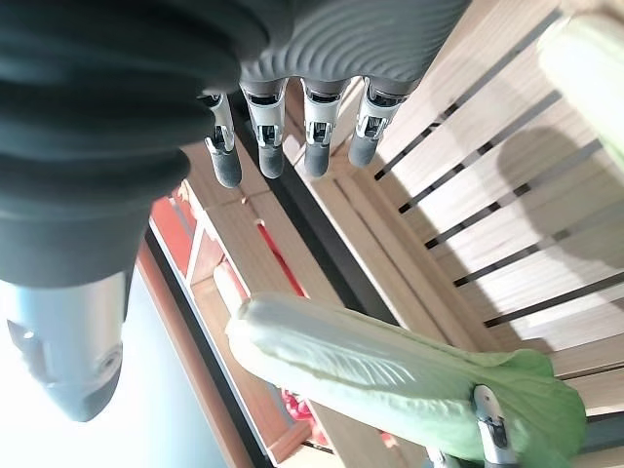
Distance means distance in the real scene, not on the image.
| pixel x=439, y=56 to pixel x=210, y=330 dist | 74.9 centimetres |
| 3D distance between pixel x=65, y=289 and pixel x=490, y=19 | 56.4 centimetres |
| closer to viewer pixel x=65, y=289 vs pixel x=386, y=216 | pixel x=65, y=289 |
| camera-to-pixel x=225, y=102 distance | 12.4 centimetres |
